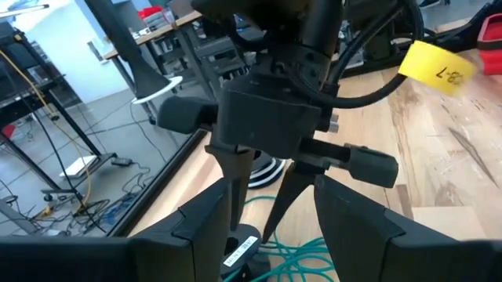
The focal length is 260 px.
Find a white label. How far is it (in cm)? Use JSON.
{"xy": [249, 241], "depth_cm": 22.9}
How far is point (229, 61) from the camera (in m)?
2.633
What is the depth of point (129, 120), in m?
3.814
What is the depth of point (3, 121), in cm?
200.9
